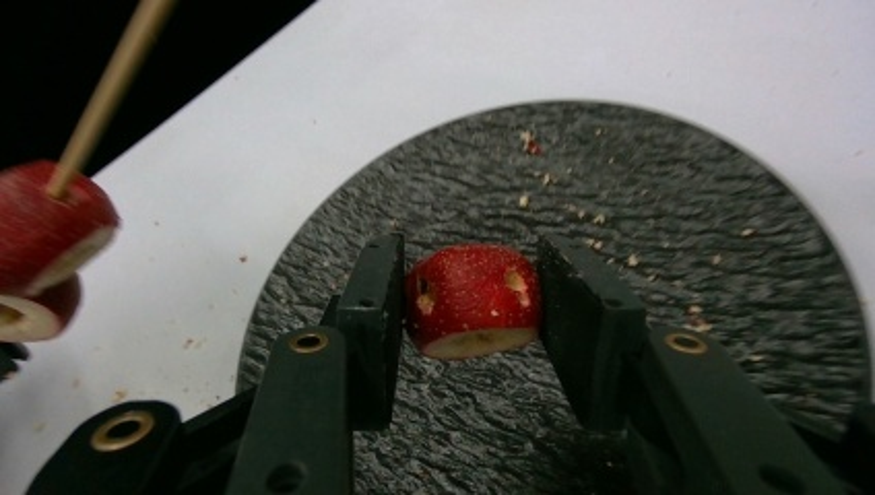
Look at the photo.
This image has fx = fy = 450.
Input: how wide the fruit @ column 471, row 289 is (cm)? Just the number.
Output: 2.8
Input: Range to the fruit @ column 471, row 289 (cm)? Just the number.
Output: 9.1
